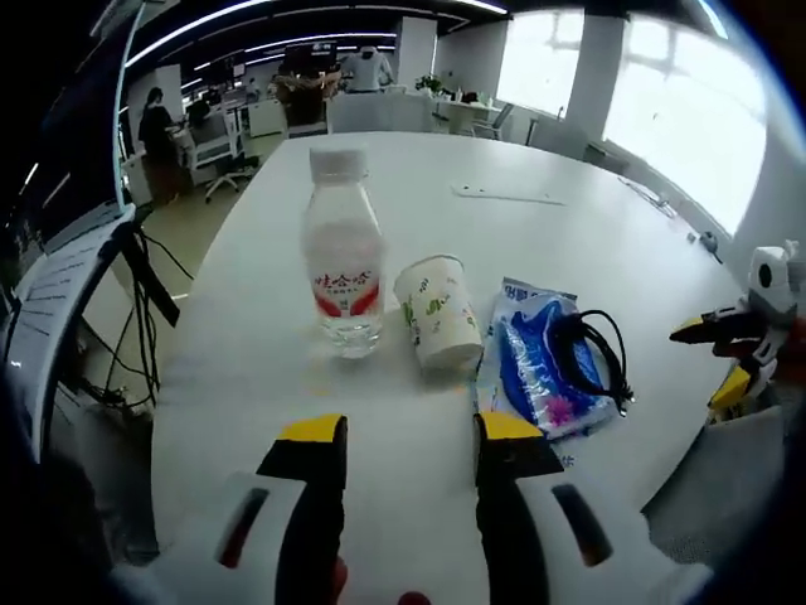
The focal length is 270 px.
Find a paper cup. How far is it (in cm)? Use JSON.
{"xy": [432, 295], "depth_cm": 21.0}
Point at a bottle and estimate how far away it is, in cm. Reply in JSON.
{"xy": [343, 240], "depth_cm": 14.2}
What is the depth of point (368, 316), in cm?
19.2
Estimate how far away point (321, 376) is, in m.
0.216
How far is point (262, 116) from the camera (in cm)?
352.5
